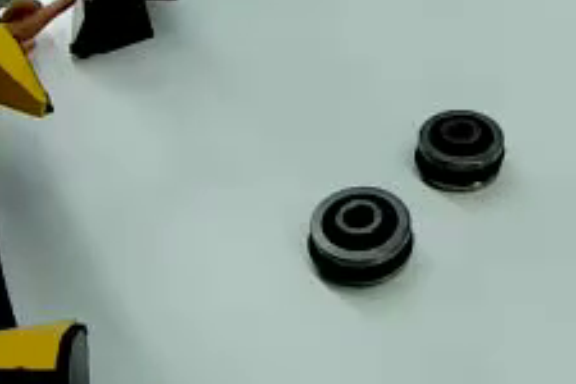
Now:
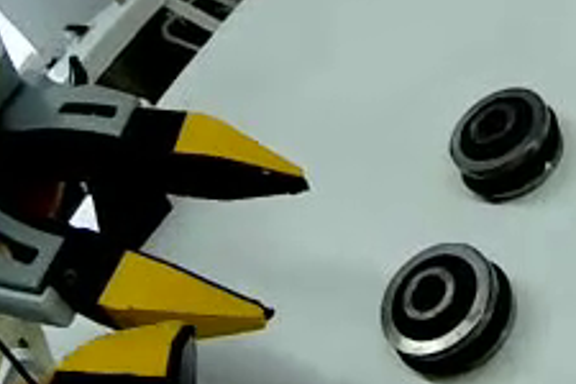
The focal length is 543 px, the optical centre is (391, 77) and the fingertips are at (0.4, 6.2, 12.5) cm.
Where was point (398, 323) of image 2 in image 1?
[324, 223]
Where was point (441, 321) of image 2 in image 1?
[356, 240]
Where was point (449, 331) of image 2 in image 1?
[358, 250]
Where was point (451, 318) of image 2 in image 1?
[365, 243]
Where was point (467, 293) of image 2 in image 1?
[385, 232]
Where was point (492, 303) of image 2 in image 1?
[397, 250]
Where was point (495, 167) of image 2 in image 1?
[444, 161]
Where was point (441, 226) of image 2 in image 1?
[380, 178]
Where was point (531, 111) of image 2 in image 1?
[491, 139]
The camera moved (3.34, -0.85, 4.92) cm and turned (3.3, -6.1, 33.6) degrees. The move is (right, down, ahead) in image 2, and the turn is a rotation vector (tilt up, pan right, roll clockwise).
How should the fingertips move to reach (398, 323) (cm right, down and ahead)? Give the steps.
In image 1: (324, 223)
Lens distortion: large, but it has little effect on this depth
With the camera's turn undone = (324, 223) rotated by (-3.3, 6.1, -33.6) degrees = (481, 252)
Parallax in x = 481 - 398 = 83 px
Pixels from centre = 481 - 391 = 90 px
Depth = (focal length * move right - pixels from centre * move ahead) / parallax = (543 * 3.34 - 90 * 4.92) / 83 = (1813.62 - 442.8) / 83 = 1370.82 / 83 = 16.5 cm
Right of the camera ≈ 0.2 cm
Down from the camera ≈ 8.1 cm
Offset = (right, down, depth) - fingertips = (0.2, 8.1, 16.5) - (0.4, 6.2, 12.5) = (-0.2, 1.9, 4.0) cm
Between the fingers? no
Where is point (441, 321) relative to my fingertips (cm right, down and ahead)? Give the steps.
In image 1: (356, 240)
Lens distortion: large, but it has little effect on this depth
With the camera's turn undone = (356, 240) rotated by (-3.3, 6.1, -33.6) degrees = (518, 250)
Parallax in x = 518 - 441 = 77 px
Pixels from centre = 518 - 391 = 127 px
Depth = (focal length * move right - pixels from centre * move ahead) / parallax = (543 * 3.34 - 127 * 4.92) / 77 = (1813.62 - 624.84) / 77 = 1188.78 / 77 = 15.4 cm
Right of the camera ≈ 1.5 cm
Down from the camera ≈ 7.4 cm
Offset = (right, down, depth) - fingertips = (1.5, 7.4, 15.4) - (0.4, 6.2, 12.5) = (1.1, 1.2, 2.9) cm
Between the fingers? no
